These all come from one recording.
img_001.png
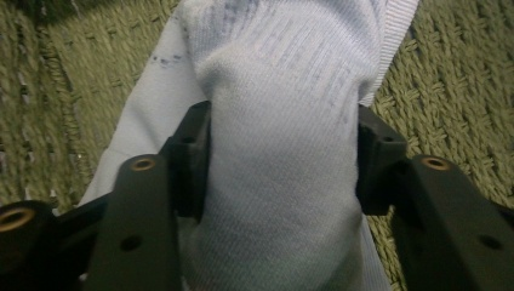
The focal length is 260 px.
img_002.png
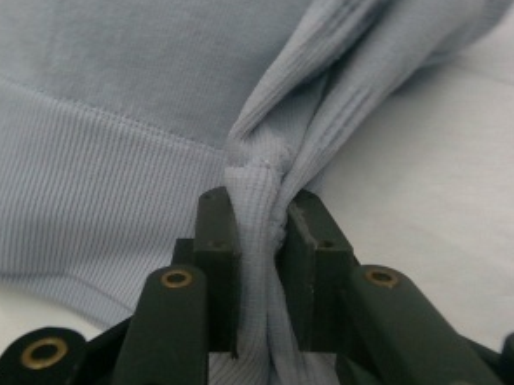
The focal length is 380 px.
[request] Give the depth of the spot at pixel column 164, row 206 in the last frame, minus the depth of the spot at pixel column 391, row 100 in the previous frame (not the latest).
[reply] -0.044 metres
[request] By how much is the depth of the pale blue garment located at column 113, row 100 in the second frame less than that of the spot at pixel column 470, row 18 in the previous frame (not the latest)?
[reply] 0.044 metres
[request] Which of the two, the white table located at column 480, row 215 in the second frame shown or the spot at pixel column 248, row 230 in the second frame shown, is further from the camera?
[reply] The white table located at column 480, row 215 in the second frame shown
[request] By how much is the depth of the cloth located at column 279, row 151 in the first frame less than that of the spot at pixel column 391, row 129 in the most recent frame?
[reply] 0.045 metres
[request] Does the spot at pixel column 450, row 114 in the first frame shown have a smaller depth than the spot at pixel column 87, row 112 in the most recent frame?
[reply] No
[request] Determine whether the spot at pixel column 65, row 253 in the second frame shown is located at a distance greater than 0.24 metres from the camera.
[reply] No
